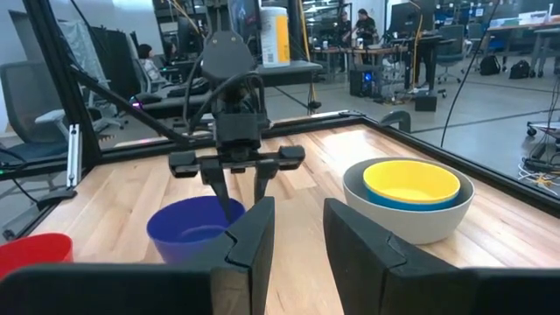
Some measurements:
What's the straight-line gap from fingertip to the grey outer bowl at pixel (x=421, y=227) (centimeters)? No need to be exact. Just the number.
27
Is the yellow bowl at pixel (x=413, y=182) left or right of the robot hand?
right
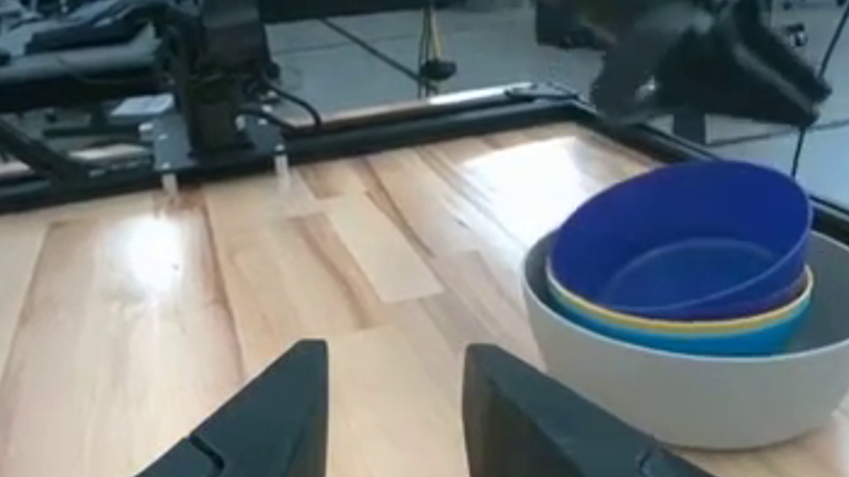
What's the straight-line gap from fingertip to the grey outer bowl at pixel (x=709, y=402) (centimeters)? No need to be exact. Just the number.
26
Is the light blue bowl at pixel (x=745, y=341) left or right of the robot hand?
right
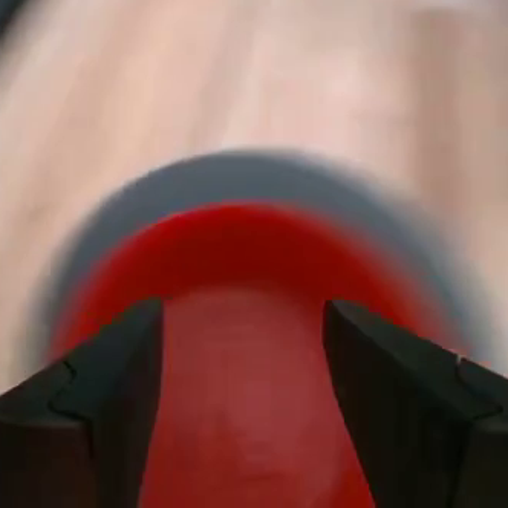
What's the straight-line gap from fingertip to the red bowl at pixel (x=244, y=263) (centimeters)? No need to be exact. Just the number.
7
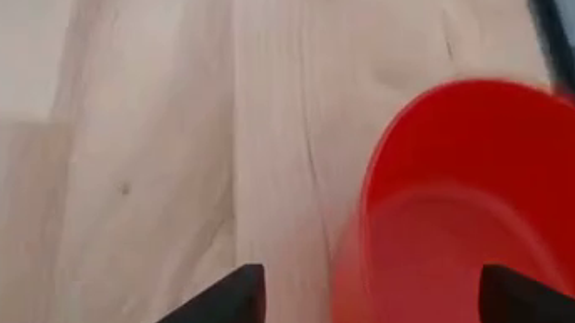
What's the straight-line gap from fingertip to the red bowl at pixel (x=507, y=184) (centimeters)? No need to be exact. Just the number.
10
